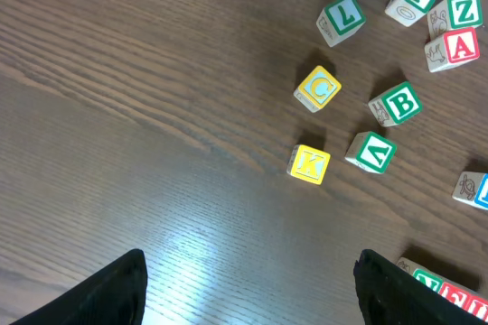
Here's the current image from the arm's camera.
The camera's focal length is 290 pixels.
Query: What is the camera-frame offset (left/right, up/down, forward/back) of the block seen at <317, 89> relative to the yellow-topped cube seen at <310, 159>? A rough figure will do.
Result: right by 6 millimetres / up by 63 millimetres / back by 2 millimetres
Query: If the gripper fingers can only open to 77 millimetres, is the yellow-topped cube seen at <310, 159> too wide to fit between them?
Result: no
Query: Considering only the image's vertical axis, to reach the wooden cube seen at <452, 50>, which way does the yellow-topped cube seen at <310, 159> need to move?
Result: up
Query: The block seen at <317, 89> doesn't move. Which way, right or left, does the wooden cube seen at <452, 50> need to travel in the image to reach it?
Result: left
